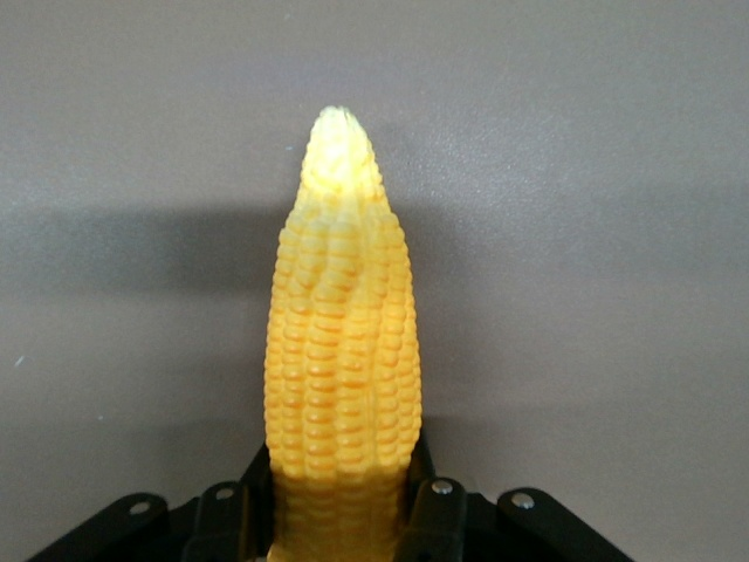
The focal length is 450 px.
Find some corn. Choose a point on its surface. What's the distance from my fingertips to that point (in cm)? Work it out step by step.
Where the fingertips would meet: at (347, 447), depth ~ 16.4 cm
Corn: at (342, 354), depth ~ 11.9 cm
Ahead = object depth - fingertip depth = 11.9 - 16.4 = -4.5 cm
Right of the fingertips ~ 0.2 cm
Down from the fingertips ~ -4.1 cm
Straight-line distance = sqrt(ahead**2 + right**2 + down**2) = sqrt((-4.5)**2 + 0.2**2 + (-4.1)**2) = 6.1 cm
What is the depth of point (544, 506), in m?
0.105
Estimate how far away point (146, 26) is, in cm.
13.6
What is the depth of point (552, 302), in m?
0.149
